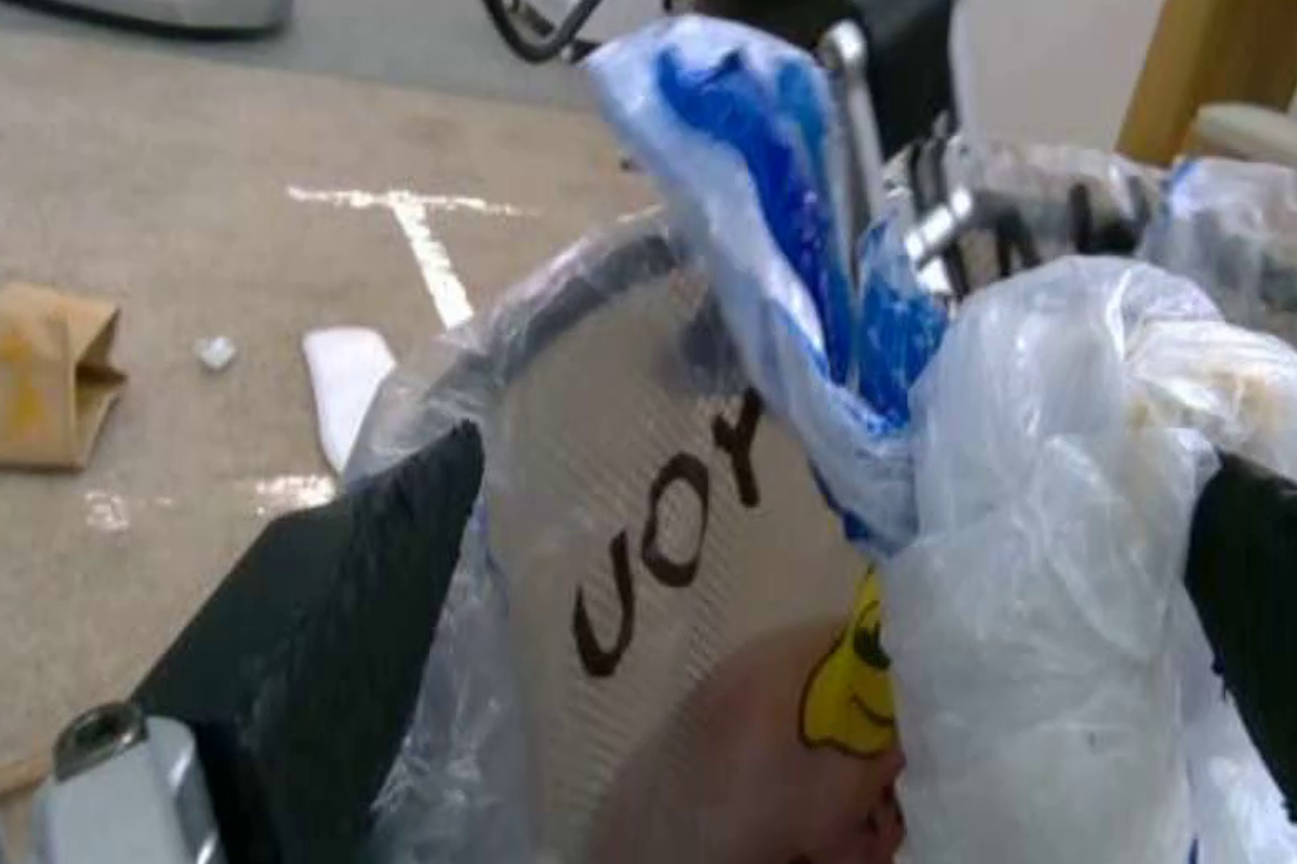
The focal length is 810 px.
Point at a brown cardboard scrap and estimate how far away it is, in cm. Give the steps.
Location: (25, 372)
Endpoints: (38, 286), (38, 470)
Size in the image = 470 − 286 = 184 px
Physical size ≈ 14.9 cm
Distance from the camera = focal length × physical size / size in the image = 810 × 14.9 / 184 = 65.6 cm
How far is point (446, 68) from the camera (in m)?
1.803
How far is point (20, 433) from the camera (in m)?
0.645
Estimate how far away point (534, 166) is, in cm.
147.9
